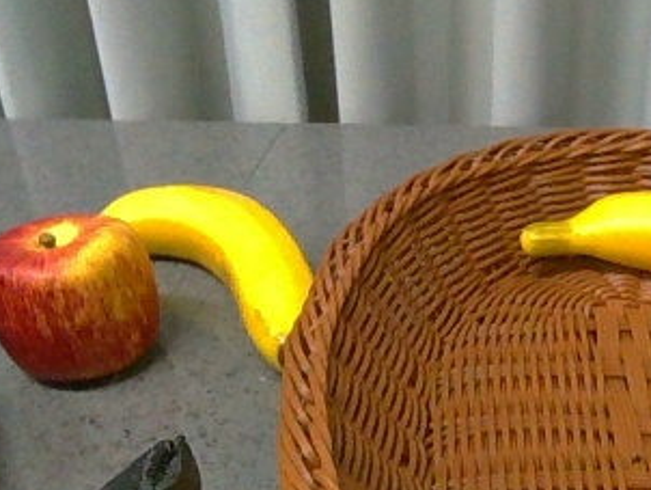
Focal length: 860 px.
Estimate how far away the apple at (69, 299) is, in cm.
37.6
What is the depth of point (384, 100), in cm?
65.2
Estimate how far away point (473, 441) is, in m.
0.323
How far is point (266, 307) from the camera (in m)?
0.369
